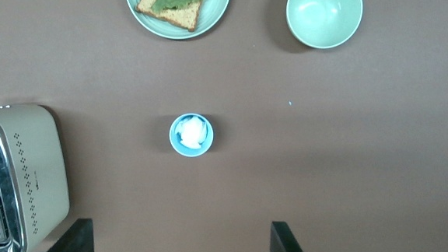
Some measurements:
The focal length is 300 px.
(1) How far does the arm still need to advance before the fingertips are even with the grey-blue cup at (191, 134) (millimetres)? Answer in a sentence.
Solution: Along the tool axis, the grey-blue cup at (191, 134) sits beyond the tool tip by 418 mm.
